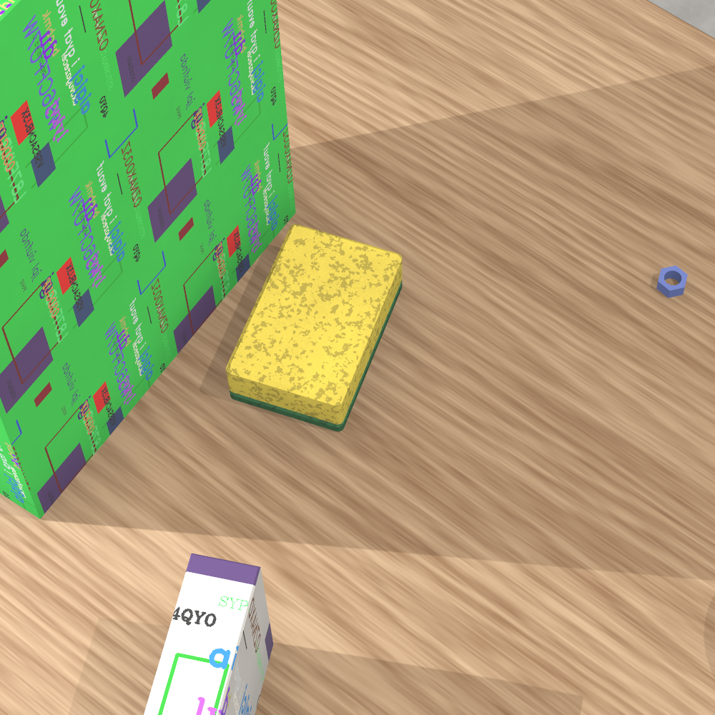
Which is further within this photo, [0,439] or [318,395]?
[318,395]

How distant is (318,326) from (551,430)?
11.7 cm

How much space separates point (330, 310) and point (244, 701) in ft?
0.64

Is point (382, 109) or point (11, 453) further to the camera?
point (382, 109)

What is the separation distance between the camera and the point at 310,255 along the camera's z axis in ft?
2.92

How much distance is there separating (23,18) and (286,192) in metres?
0.28

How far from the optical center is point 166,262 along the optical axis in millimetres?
834

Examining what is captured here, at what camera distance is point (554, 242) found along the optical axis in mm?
922

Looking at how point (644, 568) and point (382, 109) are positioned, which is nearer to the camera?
point (644, 568)

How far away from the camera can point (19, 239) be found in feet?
2.34

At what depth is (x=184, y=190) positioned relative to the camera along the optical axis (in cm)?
81.3

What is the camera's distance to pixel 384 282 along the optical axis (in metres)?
0.88

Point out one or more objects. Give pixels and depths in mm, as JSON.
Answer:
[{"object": "nut", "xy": [673, 274], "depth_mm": 907}]

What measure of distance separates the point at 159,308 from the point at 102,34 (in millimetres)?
187

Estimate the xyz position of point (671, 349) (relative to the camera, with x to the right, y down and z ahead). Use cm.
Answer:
(14.7, -0.4, 89.0)

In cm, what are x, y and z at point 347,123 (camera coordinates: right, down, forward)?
(-0.5, -11.9, 96.2)

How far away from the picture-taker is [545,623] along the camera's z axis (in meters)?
0.82

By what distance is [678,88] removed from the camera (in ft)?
3.18
